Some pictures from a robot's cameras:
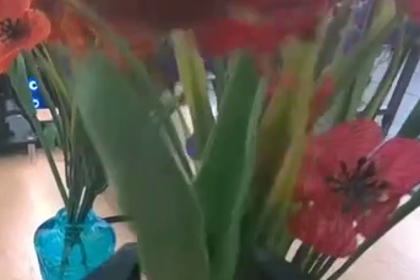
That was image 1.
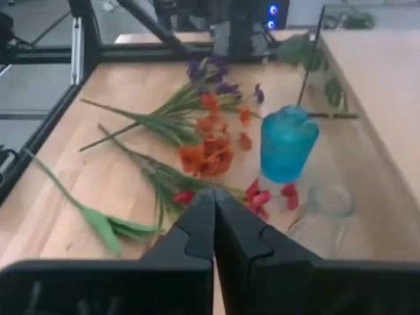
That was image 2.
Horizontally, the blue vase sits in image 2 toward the right.
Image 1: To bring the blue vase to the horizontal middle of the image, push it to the right.
